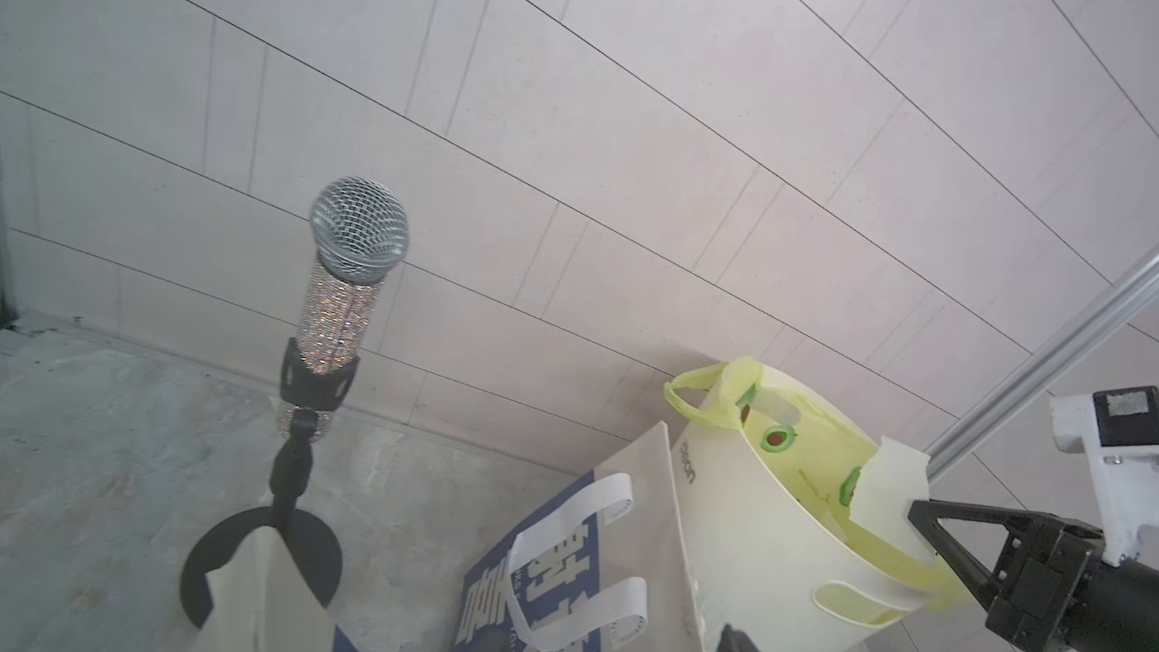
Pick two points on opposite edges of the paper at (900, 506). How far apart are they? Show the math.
Actual span: about 7.3 cm
Edge pixels: (885, 541), (924, 453)
Span in the image = sqrt((924 - 885)^2 + (541 - 453)^2) = 96 px
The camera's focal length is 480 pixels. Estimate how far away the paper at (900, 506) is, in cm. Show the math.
Distance = focal length * actual span / span in the image = 480 * 7.3 / 96 = 36.5 cm
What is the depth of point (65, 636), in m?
0.33
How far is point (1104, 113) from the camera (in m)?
0.52
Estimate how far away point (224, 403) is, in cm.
50.0
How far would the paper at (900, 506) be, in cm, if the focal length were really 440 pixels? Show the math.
Distance = focal length * actual span / span in the image = 440 * 7.3 / 96 = 33.5 cm
